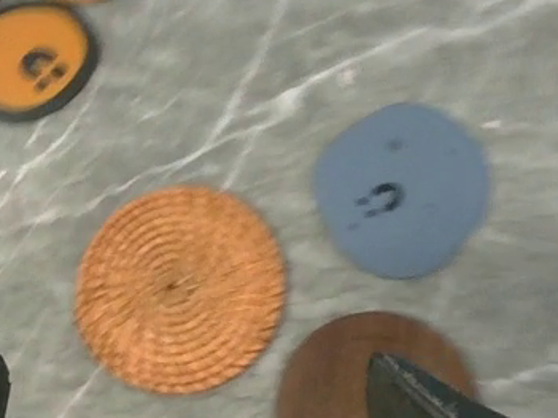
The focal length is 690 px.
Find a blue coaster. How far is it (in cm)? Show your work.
Location: (403, 170)
Edge pixels: (341, 251), (463, 129)
Size in the image = sqrt((463 - 341)**2 + (251 - 129)**2) = 173 px
Real size ~ 8.6 cm
Depth = focal length * real size / size in the image = 690 * 8.6 / 173 = 34.3 cm
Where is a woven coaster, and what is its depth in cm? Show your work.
Location: (182, 283)
Edge pixels: (180, 186), (180, 393)
Size in the image = 393 - 186 = 207 px
Real size ~ 10.7 cm
Depth = focal length * real size / size in the image = 690 * 10.7 / 207 = 35.7 cm
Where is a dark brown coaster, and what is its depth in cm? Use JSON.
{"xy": [323, 390], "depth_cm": 31.9}
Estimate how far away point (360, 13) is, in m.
0.370
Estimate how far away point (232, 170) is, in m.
0.362
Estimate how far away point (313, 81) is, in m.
0.365
